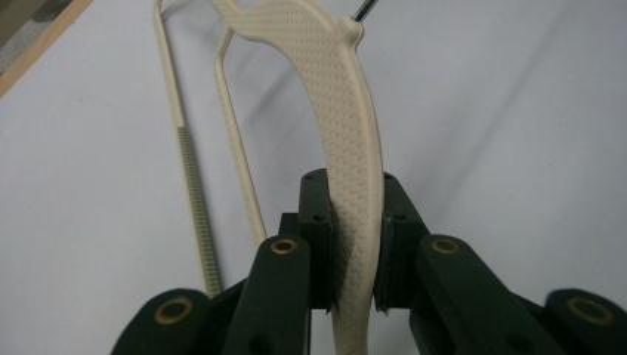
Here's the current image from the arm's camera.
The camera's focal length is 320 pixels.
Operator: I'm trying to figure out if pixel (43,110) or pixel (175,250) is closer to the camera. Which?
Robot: pixel (175,250)
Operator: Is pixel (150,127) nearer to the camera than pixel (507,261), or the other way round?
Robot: pixel (507,261)
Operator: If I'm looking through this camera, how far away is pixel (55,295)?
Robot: 18 cm
